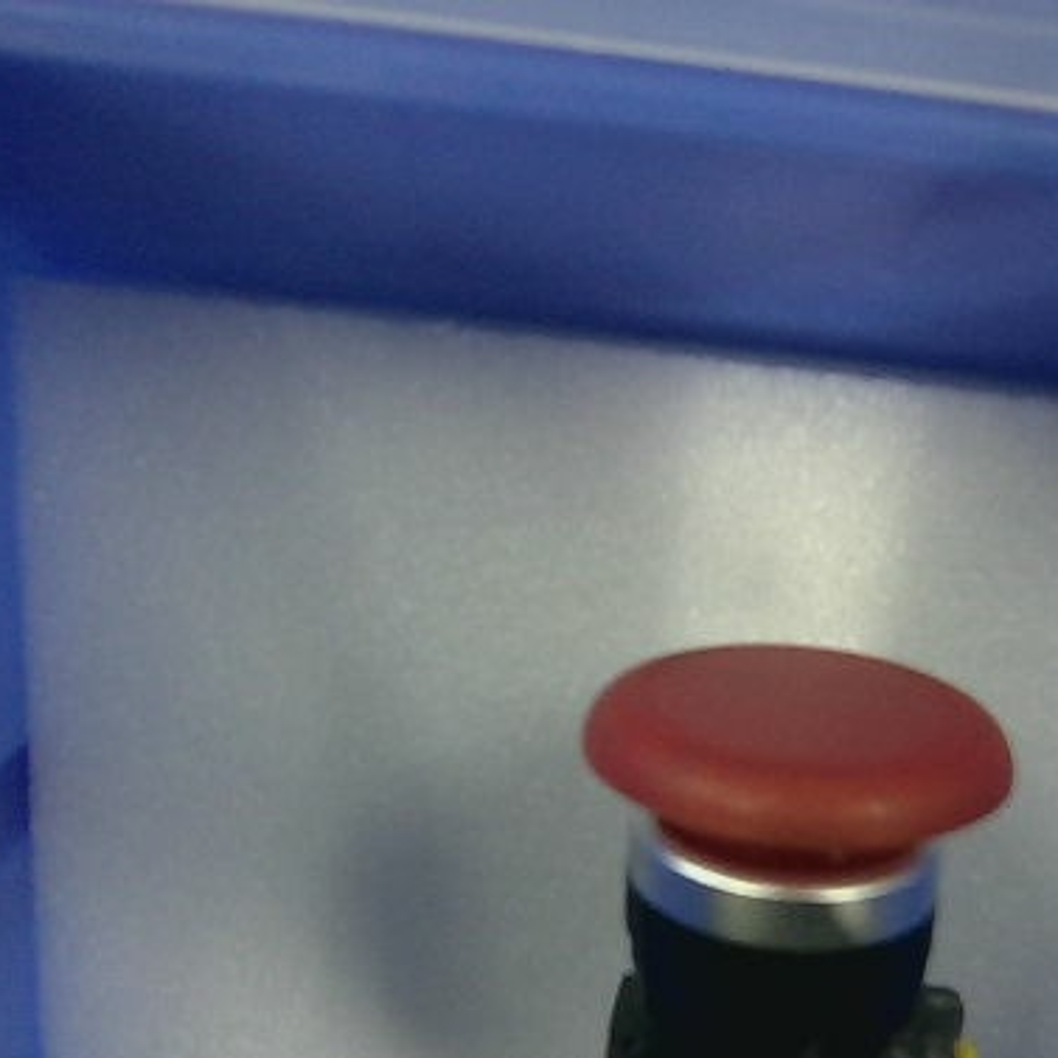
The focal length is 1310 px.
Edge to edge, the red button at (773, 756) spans four centimetres.
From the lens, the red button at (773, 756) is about thirteen centimetres away.
